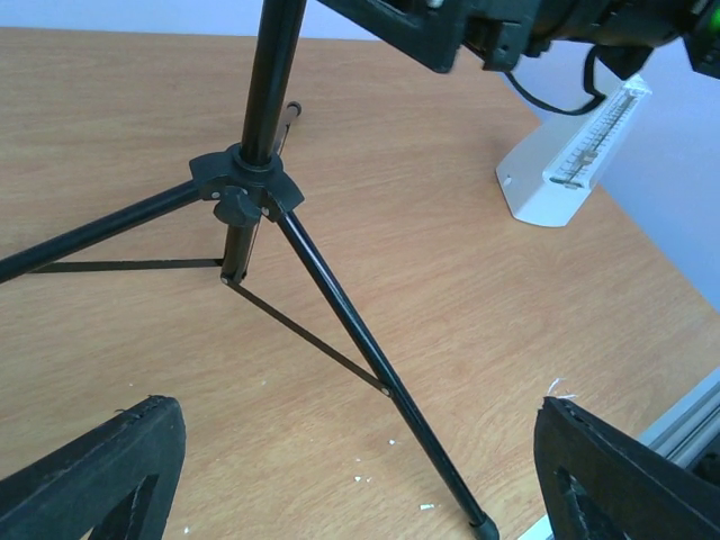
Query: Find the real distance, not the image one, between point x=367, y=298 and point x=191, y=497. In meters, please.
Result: 0.230
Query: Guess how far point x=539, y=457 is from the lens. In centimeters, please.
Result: 9.7
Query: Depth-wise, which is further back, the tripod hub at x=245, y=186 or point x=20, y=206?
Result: point x=20, y=206
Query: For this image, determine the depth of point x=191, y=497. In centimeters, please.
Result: 30.3
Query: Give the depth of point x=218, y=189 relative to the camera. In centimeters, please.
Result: 25.8
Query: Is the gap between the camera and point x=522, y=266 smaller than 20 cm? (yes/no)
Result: no
